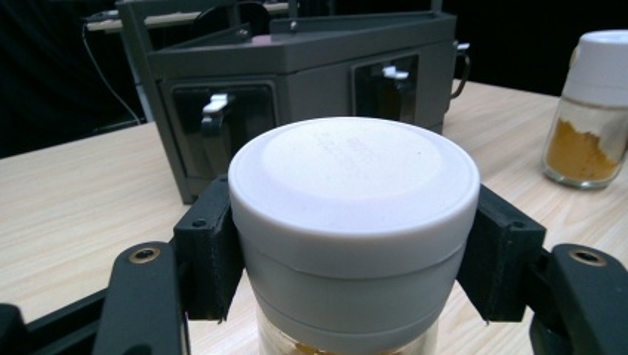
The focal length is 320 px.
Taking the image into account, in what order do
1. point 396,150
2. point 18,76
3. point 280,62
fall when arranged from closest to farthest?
1. point 396,150
2. point 280,62
3. point 18,76

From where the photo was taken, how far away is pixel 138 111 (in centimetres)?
209.2

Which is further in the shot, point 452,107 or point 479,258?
point 452,107

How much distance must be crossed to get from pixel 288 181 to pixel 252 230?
0.043 ft

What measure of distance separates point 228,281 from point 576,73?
362 mm

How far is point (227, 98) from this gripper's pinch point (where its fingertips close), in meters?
0.17

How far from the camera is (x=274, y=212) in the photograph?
0.06 metres

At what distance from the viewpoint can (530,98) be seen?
0.57m

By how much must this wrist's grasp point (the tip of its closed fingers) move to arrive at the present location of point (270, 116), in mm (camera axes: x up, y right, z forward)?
(56, -43, 136)

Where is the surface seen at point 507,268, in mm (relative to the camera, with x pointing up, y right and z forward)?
(-20, 43, 71)

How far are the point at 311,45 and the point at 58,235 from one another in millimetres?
288

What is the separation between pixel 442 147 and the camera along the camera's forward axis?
83mm

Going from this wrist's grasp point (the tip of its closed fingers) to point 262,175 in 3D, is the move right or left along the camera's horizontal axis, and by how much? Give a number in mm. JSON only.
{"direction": "left", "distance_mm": 21}

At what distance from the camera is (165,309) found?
0.05 metres

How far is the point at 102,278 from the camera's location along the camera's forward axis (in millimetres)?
245

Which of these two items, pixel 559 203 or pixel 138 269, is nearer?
pixel 138 269

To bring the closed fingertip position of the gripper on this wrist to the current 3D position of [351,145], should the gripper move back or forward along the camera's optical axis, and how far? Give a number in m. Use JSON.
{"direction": "back", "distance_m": 0.028}

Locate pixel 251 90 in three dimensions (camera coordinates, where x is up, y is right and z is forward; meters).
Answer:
(0.067, -0.047, 0.244)

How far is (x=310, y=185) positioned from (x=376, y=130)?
34 mm

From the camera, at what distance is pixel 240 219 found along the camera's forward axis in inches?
2.74

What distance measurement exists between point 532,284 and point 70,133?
2425 millimetres

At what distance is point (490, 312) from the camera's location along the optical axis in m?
0.08

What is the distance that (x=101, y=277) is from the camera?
0.25 meters

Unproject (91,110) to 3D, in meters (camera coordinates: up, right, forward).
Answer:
(0.419, -1.361, 1.955)

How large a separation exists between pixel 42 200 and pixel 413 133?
43.1cm

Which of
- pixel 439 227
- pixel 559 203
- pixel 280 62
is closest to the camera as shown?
pixel 439 227

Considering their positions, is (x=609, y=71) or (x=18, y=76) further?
(x=18, y=76)
